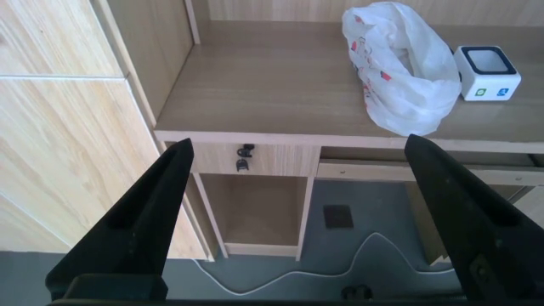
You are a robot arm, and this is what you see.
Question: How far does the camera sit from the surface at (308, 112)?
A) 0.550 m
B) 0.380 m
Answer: A

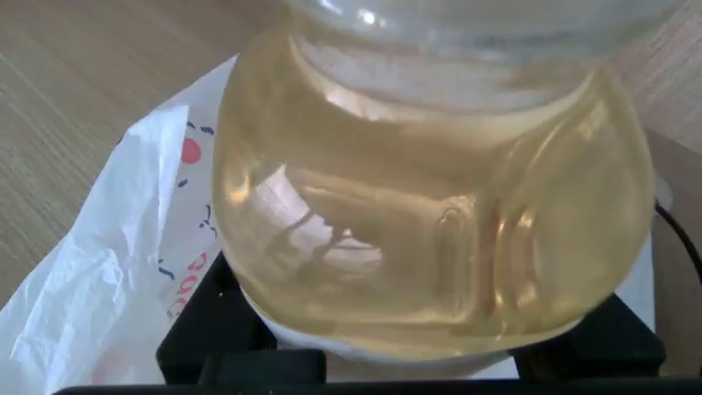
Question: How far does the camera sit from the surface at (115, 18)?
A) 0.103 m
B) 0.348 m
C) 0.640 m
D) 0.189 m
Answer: B

